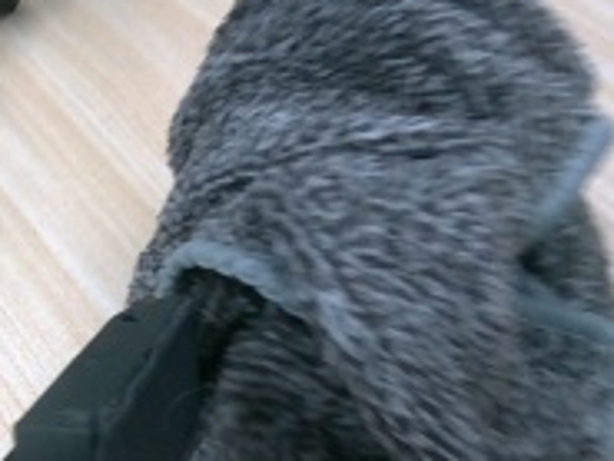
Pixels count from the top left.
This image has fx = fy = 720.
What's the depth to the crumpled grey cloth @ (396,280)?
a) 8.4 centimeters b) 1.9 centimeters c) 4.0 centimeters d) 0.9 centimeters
a
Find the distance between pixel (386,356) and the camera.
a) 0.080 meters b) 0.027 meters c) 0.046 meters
a
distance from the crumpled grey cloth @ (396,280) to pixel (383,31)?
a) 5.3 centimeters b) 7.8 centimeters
a
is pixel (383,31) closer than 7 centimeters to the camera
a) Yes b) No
b
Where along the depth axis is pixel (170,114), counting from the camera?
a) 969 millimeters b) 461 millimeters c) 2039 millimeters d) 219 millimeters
d
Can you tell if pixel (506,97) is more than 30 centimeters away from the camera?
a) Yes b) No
b
